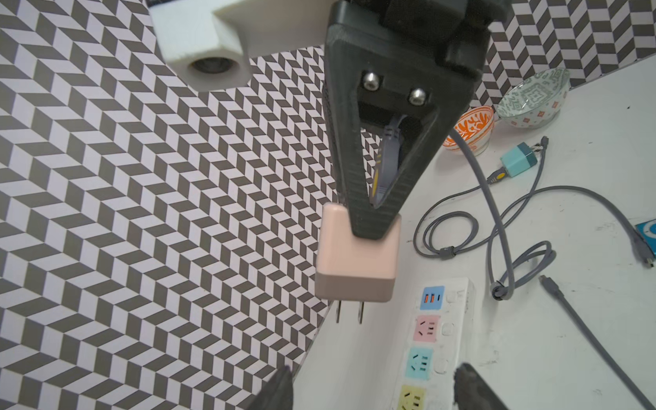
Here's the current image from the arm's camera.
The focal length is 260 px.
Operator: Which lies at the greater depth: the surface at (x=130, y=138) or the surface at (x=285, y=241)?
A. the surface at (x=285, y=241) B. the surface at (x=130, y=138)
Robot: A.
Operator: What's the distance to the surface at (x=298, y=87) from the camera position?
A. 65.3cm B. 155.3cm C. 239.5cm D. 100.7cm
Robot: A.
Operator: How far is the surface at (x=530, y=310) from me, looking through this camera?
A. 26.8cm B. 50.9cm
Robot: A.
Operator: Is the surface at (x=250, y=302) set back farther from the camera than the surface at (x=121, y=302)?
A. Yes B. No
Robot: A.
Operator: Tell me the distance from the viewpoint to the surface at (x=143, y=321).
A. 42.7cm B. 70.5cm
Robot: A.
